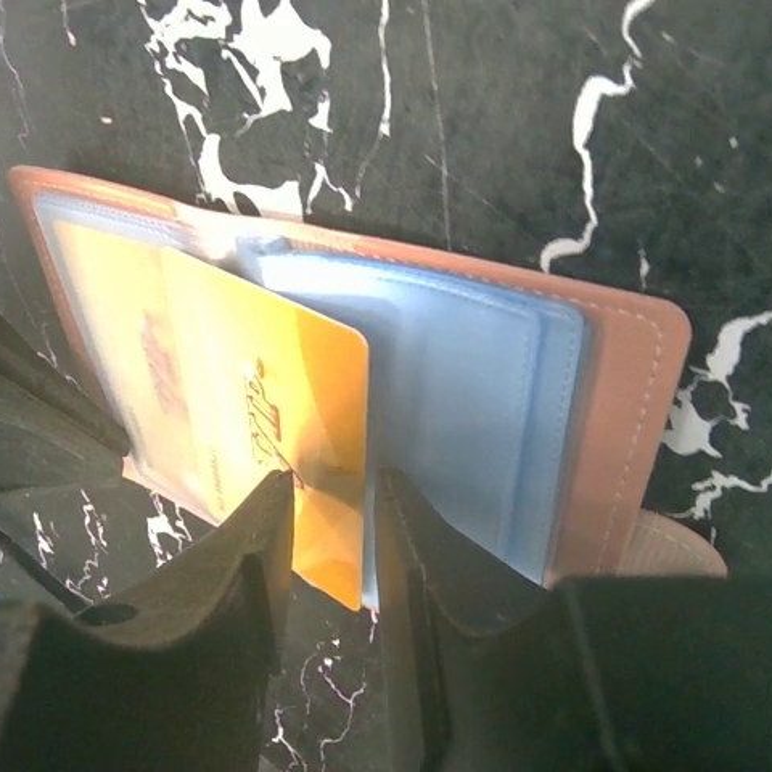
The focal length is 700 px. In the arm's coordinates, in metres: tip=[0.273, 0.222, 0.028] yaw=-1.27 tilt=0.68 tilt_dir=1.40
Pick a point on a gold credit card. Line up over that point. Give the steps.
Gold credit card: at (234, 373)
Where the gripper would land: (345, 471)
Offset right in the picture ≈ -0.033 m
Offset up in the picture ≈ 0.013 m
Picture right, in the arm's axes = (cos(yaw), sin(yaw)) = (cos(-1.27), sin(-1.27)) = (0.296, -0.955)
Picture up, in the arm's axes = (-sin(yaw), cos(yaw)) = (0.955, 0.296)
Move = offset right × picture right + offset up × picture up = -0.033 × (0.296, -0.955) + 0.013 × (0.955, 0.296) = (0.003, 0.035) m
New position = tip + move = (0.273, 0.222) + (0.003, 0.035) = (0.276, 0.257) m
Distance to move = √(0.003² + 0.035²) = 0.035 m
Lined up before the move (within 0.02 m)? 0.035 ≥ 0.02, so no
